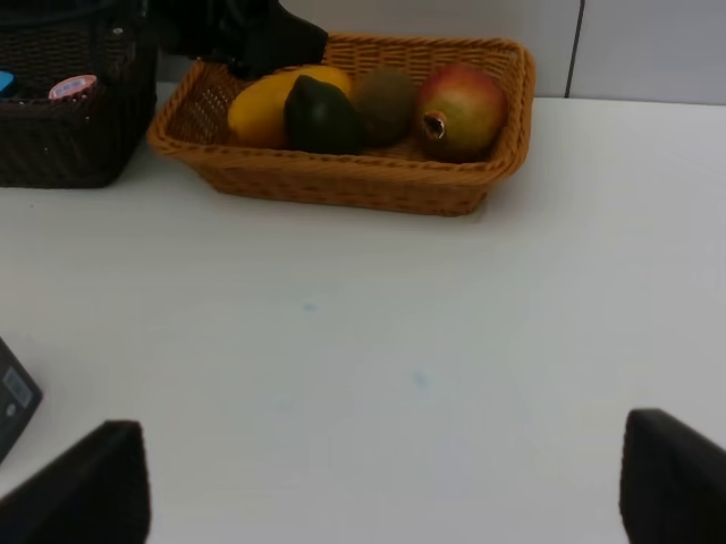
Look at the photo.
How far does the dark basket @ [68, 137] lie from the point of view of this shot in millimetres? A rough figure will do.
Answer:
Approximately 559mm.
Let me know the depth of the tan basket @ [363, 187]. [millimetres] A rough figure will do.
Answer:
Roughly 540mm from the viewpoint.
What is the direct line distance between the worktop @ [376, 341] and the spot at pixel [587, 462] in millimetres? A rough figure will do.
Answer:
About 155mm.
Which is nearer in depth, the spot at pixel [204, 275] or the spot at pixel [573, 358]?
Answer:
the spot at pixel [573, 358]
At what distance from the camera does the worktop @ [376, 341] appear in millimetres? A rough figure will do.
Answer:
Somewhere near 475mm.
